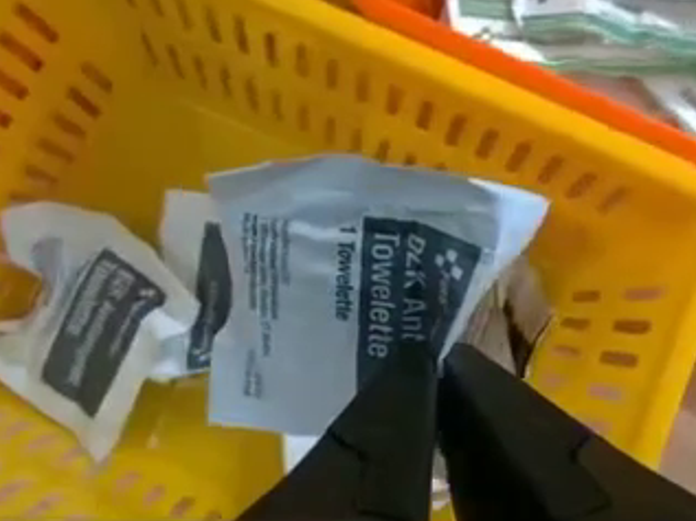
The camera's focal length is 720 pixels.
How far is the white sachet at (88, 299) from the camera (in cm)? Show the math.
Actual size: about 4.6 cm
Edge pixels: (14, 390), (138, 239)
Size in pixels = sqrt((138 - 14)^2 + (390 - 239)^2) = 195 px
Depth = focal length * actual size / size in pixels = 720 * 4.6 / 195 = 17.0 cm
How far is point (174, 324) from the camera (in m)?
0.17
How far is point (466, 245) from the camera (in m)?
0.11
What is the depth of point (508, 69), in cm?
13.1
